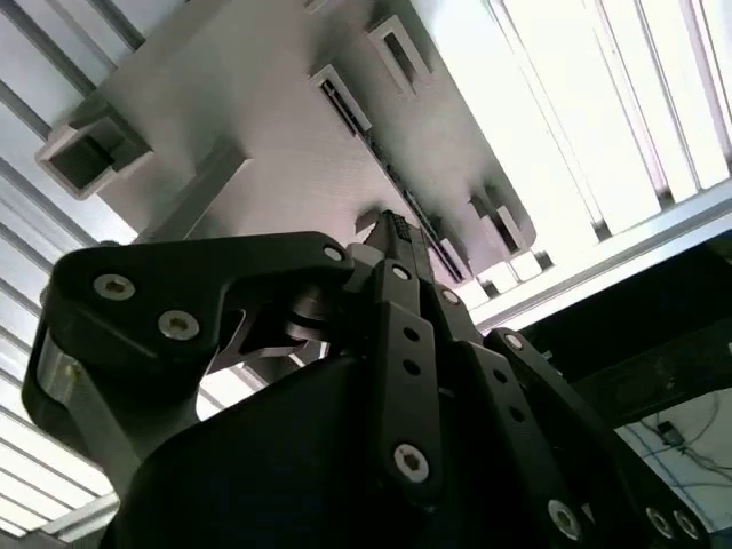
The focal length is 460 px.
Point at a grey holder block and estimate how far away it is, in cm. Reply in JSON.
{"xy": [95, 148], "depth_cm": 24.3}
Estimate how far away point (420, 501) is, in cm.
6.0
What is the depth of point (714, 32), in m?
0.224
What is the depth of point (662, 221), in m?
0.280
